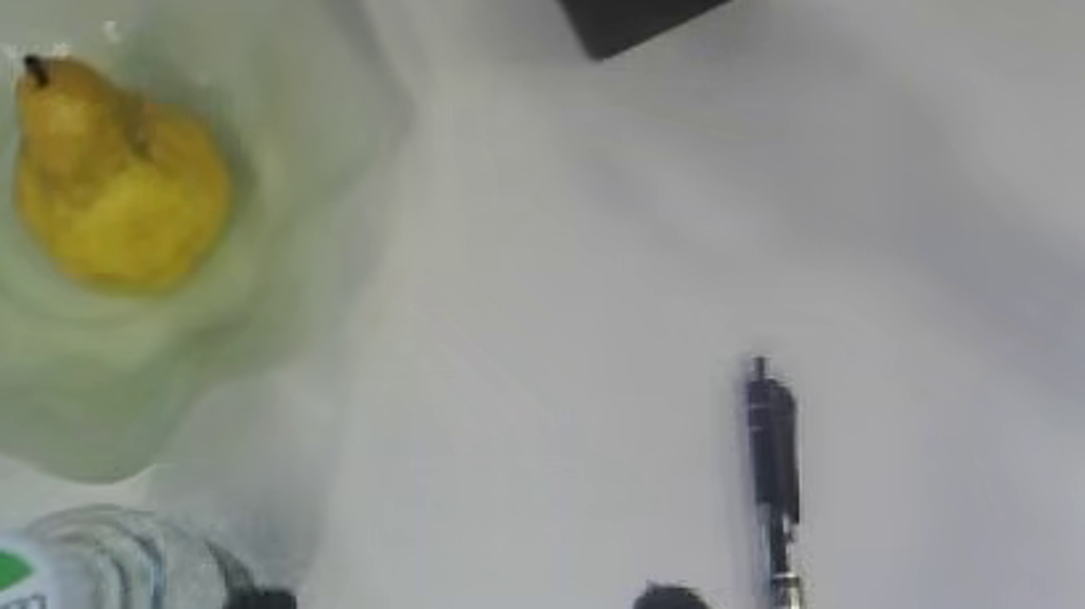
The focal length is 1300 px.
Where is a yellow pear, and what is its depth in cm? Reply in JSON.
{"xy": [125, 186], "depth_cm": 41.7}
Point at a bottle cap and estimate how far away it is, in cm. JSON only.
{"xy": [1, 594], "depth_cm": 27.4}
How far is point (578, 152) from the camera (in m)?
0.48
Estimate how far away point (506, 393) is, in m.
0.46
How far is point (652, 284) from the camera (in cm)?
46.6
